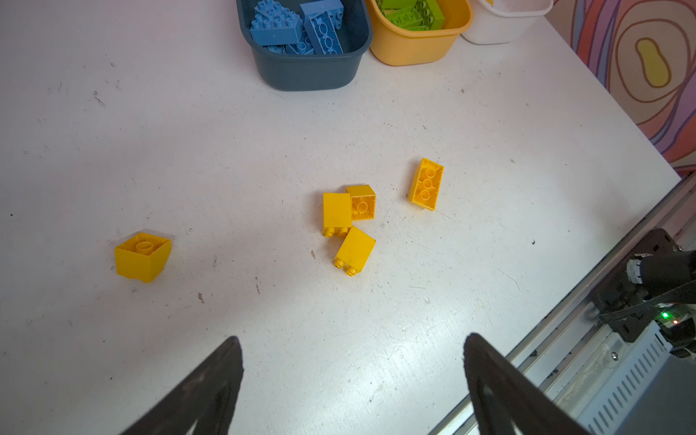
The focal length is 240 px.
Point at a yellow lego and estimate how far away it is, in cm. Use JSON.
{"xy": [143, 252], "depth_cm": 23.8}
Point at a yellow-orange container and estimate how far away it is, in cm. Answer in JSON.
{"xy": [400, 47], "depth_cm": 35.8}
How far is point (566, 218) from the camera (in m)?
0.374
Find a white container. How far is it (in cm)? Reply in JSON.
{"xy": [504, 20], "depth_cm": 39.8}
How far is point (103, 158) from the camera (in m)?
0.275
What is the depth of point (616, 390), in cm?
30.6
